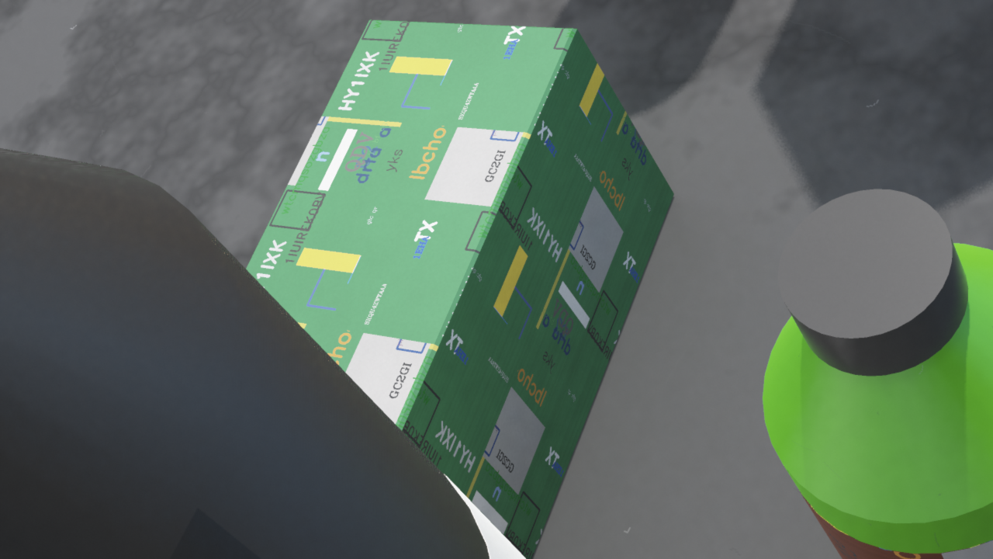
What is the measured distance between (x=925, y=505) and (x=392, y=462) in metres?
0.113

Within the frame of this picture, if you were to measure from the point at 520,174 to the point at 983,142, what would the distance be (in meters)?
0.128

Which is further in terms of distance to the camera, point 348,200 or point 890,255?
point 348,200

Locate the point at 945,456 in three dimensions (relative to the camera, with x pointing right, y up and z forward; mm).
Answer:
(78, -31, 310)

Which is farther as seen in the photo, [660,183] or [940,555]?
[660,183]

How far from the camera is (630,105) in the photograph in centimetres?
52.5

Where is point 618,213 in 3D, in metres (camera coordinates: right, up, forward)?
(0.033, 0.017, 0.473)

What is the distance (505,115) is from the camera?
0.437 metres

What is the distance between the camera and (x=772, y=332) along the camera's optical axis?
0.462 meters

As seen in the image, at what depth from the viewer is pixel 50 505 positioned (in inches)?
7.56

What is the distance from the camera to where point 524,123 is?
433 millimetres

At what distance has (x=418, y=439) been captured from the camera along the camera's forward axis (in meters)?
0.405

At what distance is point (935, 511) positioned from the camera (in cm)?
31.5

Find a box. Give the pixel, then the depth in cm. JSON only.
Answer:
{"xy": [471, 247], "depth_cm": 41.8}

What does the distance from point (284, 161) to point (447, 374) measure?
0.182m

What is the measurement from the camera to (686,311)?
477 millimetres

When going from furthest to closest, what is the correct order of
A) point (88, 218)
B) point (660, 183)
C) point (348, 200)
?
1. point (660, 183)
2. point (348, 200)
3. point (88, 218)

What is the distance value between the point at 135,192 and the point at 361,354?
19.3 centimetres
